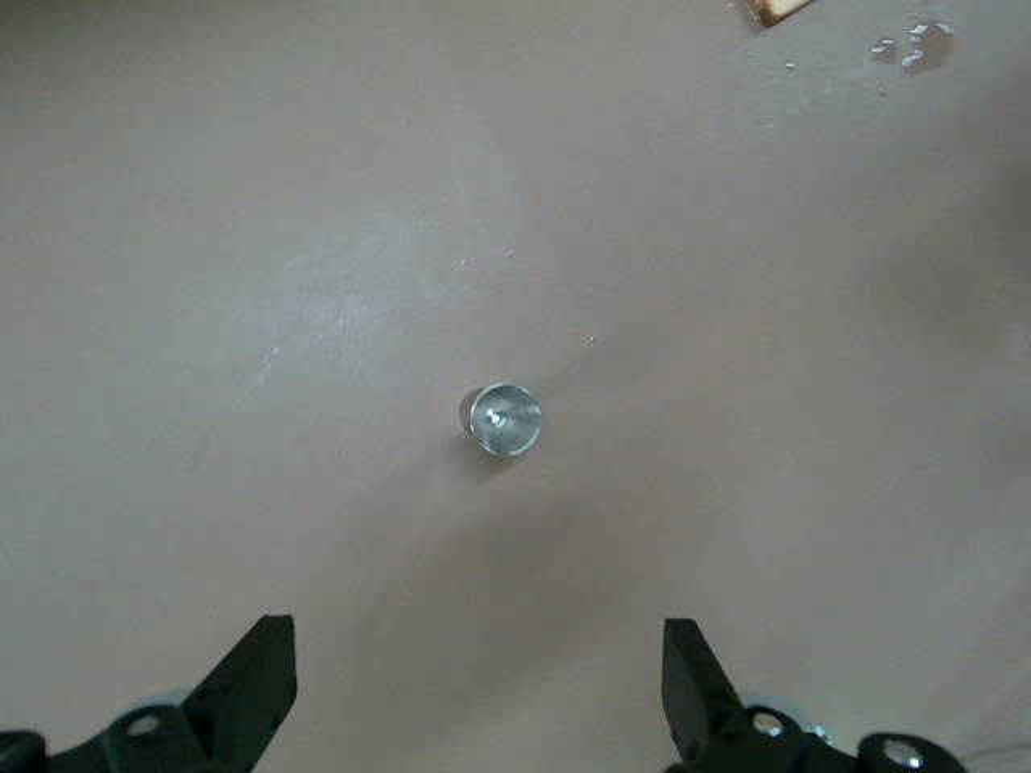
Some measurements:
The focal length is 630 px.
- The small polished metal jigger less wide than 9 centimetres? Answer yes or no.
= Yes.
